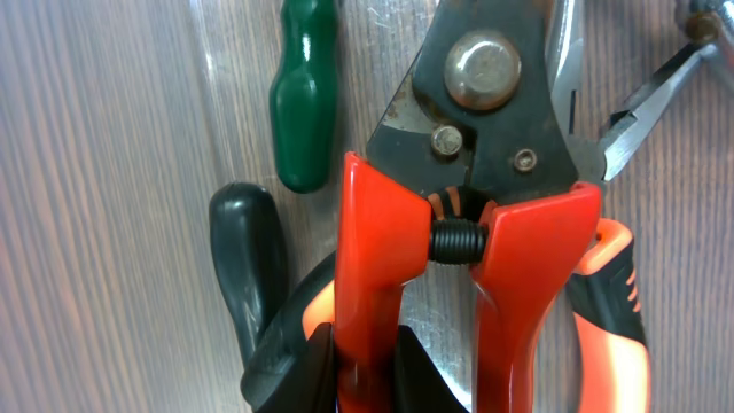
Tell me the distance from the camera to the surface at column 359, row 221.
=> 7.3 cm
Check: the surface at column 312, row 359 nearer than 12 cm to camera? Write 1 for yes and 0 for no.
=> 1
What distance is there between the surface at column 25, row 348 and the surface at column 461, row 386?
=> 17.8 cm
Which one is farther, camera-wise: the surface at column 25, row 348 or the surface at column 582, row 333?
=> the surface at column 25, row 348
